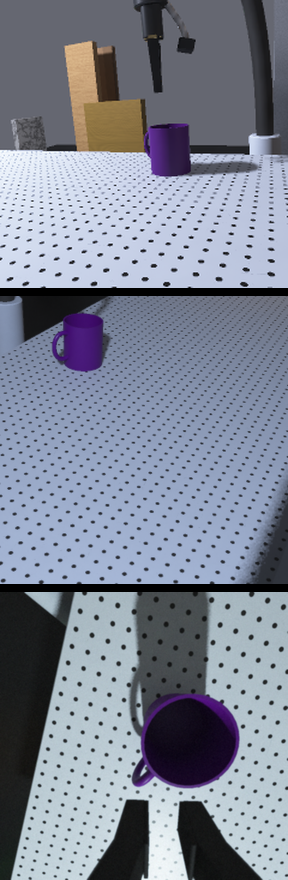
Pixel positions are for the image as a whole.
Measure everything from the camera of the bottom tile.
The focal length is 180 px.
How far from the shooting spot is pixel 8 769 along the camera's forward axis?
1198 mm

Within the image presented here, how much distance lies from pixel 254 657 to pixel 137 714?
0.551 ft

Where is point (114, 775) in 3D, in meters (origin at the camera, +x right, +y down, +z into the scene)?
(-0.046, 0.061, 0.273)

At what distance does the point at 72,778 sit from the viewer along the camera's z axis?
276 millimetres

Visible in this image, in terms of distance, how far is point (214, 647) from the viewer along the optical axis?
0.228m

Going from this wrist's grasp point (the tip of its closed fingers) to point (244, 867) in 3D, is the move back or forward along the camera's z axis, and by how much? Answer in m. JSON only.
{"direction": "back", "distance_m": 0.036}

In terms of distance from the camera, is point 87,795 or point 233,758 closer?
point 233,758

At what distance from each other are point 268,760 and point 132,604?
0.281 metres

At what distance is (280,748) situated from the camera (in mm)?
257

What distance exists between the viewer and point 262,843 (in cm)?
29.7

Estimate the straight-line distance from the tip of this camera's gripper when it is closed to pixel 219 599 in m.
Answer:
0.253

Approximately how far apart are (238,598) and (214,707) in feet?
0.508

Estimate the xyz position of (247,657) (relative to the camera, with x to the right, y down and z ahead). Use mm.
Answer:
(133, -101, 230)

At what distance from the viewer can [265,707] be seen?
0.801ft

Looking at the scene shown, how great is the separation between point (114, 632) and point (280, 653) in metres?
0.214

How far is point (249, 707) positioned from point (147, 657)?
155mm

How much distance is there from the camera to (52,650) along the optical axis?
1.016 m

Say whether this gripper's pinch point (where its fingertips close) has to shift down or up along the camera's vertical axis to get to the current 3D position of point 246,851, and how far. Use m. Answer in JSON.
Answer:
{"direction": "down", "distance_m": 0.155}

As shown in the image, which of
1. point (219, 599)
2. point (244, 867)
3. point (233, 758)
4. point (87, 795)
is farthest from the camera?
point (87, 795)

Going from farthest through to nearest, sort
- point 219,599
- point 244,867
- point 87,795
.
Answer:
point 87,795 → point 219,599 → point 244,867

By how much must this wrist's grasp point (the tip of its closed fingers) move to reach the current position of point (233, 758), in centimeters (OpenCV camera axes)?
(7.0, -2.1, 6.7)

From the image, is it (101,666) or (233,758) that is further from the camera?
(101,666)

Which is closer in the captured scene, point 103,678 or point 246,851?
point 103,678

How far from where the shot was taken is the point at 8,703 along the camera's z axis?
3.586 ft

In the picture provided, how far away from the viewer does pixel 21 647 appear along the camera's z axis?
3.336 ft

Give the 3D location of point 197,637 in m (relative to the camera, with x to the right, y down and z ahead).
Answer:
(0.068, -0.124, 0.226)

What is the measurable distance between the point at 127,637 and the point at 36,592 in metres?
0.300
